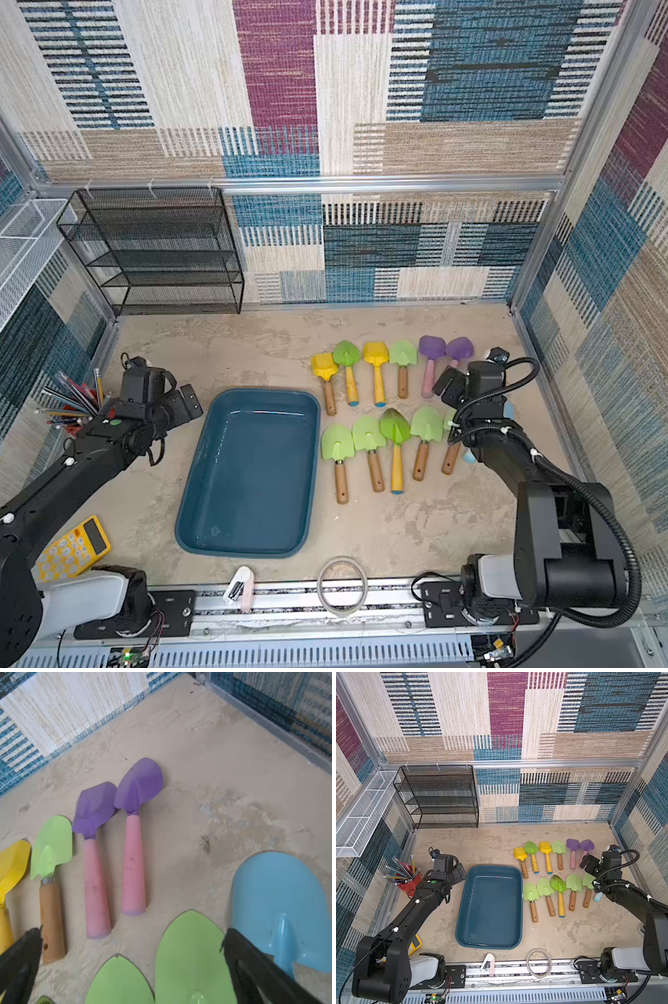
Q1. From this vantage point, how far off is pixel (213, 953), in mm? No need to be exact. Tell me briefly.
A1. Looking through the camera, pixel (213, 953) is about 179 mm away.

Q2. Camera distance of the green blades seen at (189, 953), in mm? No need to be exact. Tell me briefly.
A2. The distance from the camera to the green blades seen at (189, 953) is 181 mm.

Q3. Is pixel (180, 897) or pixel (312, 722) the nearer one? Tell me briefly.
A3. Measured from the camera, the closer of pixel (180, 897) and pixel (312, 722) is pixel (180, 897).

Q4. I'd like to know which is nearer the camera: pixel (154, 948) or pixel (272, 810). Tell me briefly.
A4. Pixel (154, 948) and pixel (272, 810) differ in depth, and the closer of them is pixel (154, 948).

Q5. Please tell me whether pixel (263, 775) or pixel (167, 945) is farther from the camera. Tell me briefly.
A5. As for pixel (263, 775) and pixel (167, 945), the farther away is pixel (263, 775).

